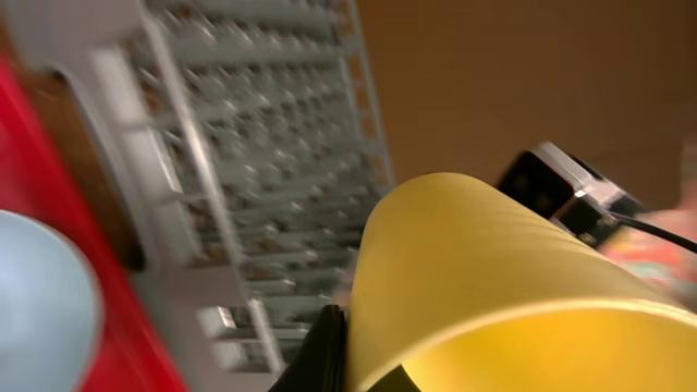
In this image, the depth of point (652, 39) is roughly 59 centimeters.
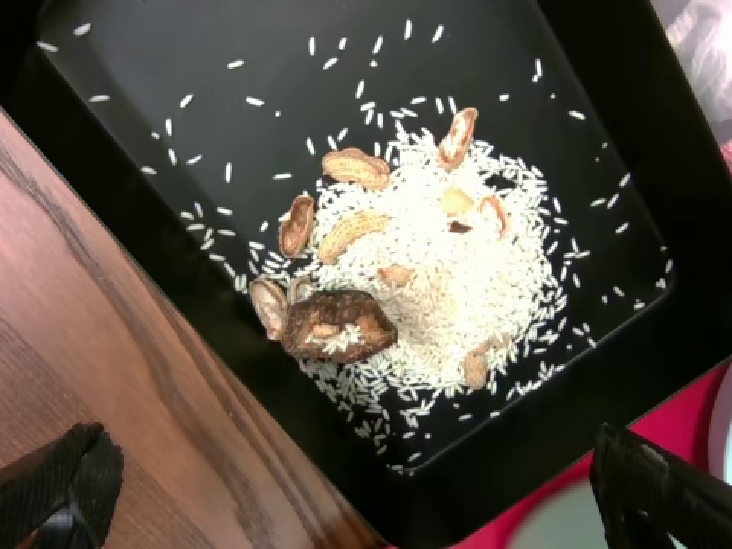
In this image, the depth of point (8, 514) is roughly 7 centimeters.
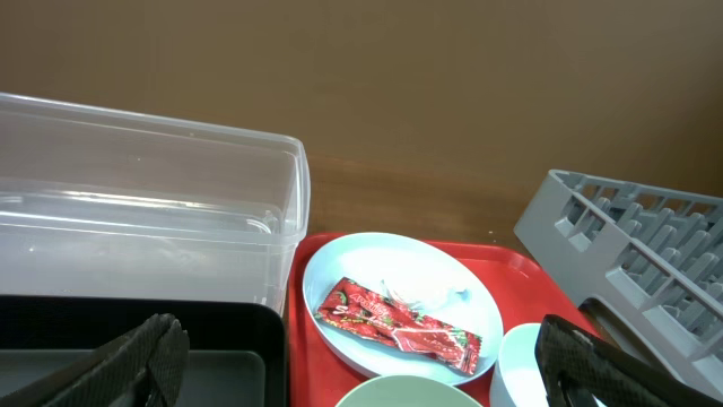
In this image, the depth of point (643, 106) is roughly 67 centimeters.
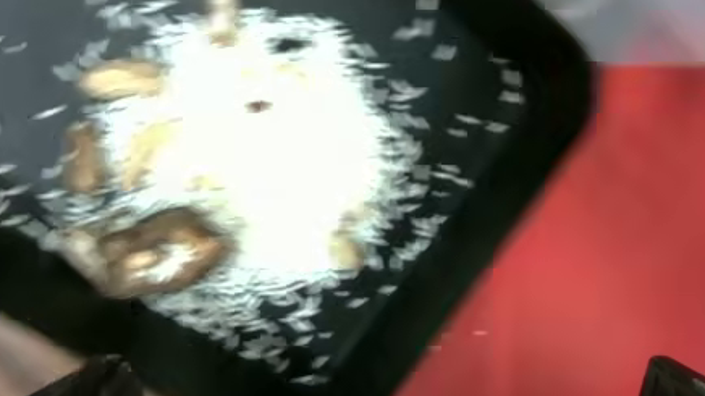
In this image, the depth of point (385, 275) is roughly 23 centimeters.
